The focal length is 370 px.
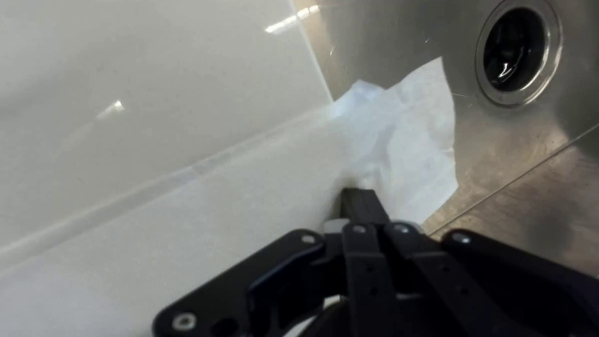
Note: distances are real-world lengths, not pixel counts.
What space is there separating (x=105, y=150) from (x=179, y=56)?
0.141ft

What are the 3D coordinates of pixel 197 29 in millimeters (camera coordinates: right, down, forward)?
(-36, -49, 129)

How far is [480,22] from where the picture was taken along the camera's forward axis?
366mm

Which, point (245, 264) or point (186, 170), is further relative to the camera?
point (186, 170)

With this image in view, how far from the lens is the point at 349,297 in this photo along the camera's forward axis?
0.09 metres

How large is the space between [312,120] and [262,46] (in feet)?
0.12

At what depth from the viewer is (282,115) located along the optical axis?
0.15 m

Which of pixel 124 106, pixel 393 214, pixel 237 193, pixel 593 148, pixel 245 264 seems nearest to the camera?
pixel 245 264

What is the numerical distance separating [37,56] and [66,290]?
86 millimetres

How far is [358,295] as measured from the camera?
3.47 inches

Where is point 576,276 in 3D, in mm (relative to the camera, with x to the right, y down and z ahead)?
(77, 30, 102)

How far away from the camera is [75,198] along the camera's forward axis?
0.432 ft

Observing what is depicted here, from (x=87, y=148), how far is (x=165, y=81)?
0.04m

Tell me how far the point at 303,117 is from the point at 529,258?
91 millimetres

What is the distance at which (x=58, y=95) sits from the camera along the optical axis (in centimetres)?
12.1

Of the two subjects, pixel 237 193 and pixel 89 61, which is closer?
pixel 89 61

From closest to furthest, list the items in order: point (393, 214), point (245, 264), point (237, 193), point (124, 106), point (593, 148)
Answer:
point (245, 264) → point (124, 106) → point (237, 193) → point (393, 214) → point (593, 148)

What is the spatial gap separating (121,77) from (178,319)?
8.5cm

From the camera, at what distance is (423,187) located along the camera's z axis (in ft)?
0.56

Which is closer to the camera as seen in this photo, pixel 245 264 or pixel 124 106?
pixel 245 264

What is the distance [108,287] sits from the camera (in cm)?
14.4

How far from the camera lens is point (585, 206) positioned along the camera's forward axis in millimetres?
476

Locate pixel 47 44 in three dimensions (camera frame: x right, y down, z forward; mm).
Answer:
(-81, -40, 117)
